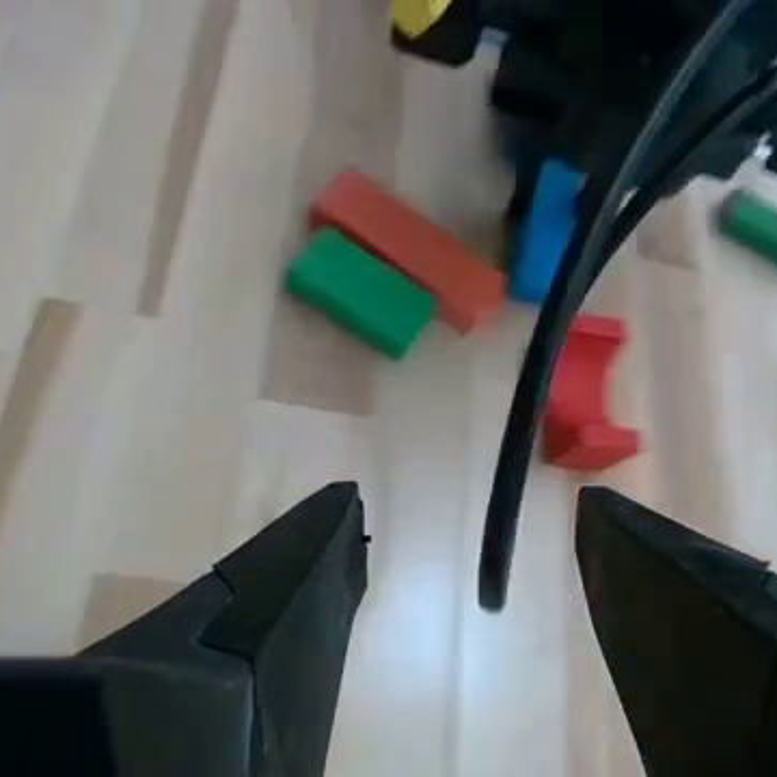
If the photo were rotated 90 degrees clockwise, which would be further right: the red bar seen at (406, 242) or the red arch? The red bar.
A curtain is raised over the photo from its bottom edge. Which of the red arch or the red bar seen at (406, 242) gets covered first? The red arch.
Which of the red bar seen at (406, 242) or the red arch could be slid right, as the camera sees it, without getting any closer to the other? The red arch.
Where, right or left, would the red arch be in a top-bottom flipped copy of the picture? Right.
